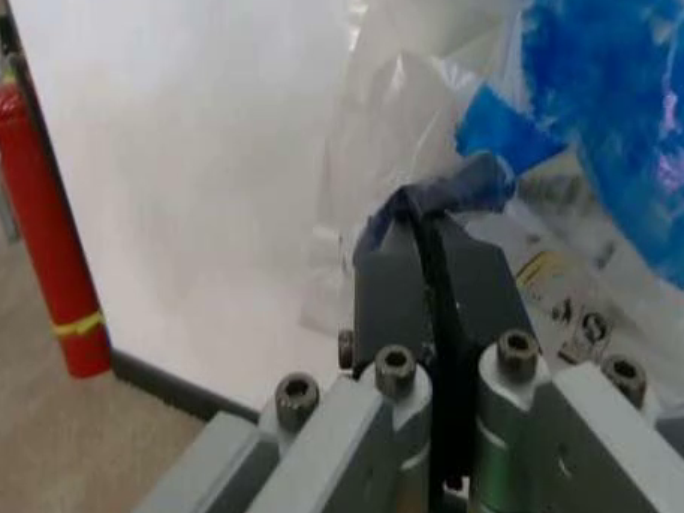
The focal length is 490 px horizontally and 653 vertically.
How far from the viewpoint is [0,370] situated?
106.0cm

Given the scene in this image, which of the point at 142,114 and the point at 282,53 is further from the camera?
the point at 142,114

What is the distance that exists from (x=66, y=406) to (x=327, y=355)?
0.592 metres

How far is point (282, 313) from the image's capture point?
0.625 metres

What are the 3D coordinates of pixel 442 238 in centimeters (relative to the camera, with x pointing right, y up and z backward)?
(2.4, 0.3, -11.6)

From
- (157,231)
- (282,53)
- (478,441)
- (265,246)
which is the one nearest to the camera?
(478,441)

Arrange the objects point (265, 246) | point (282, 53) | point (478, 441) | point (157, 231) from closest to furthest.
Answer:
point (478, 441), point (282, 53), point (265, 246), point (157, 231)

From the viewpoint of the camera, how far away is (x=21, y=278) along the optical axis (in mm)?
1423

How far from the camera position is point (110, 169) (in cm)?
74.8

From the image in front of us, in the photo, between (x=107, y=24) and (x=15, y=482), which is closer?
(x=107, y=24)

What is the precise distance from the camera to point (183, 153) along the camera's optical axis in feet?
2.093

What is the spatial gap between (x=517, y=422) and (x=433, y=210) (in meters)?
0.059

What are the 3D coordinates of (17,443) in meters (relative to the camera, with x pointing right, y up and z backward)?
(-0.553, -0.239, -0.865)

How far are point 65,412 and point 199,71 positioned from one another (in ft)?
1.987

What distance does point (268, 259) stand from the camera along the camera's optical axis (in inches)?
23.94

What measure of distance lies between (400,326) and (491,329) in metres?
0.017

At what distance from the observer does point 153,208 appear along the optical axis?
71.6 cm

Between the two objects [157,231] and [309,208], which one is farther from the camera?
[157,231]

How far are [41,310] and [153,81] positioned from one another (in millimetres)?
848

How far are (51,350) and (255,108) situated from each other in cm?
81.4

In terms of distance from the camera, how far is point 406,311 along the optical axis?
9.8 cm

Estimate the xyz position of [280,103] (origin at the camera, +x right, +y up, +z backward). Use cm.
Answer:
(-6.4, 12.2, -51.8)

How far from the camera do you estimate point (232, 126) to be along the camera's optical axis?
0.570 meters
